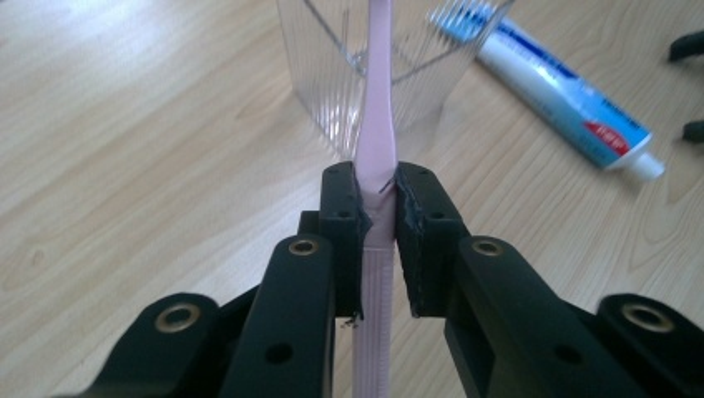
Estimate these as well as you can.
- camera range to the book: Not found.
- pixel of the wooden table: (x=141, y=166)
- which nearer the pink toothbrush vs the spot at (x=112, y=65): The pink toothbrush.
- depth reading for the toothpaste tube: 0.27m.
